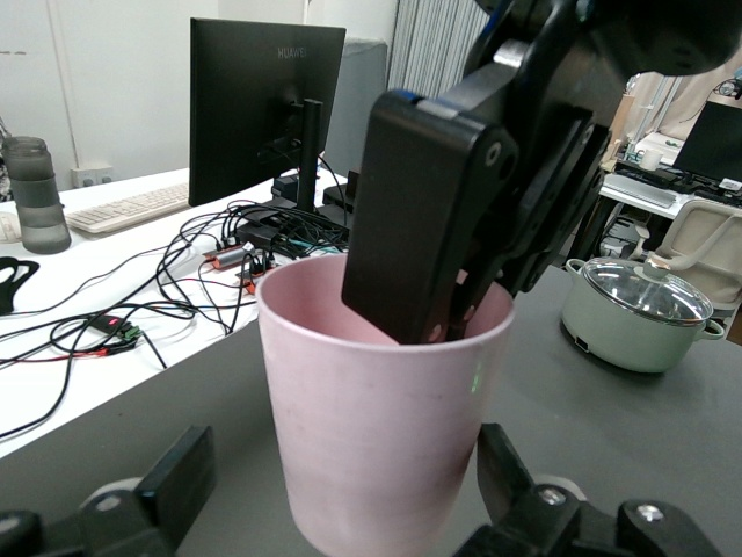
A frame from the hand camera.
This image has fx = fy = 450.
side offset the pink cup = Right by 11 mm.
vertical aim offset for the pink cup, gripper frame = Up by 30 mm.
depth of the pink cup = 120 mm.
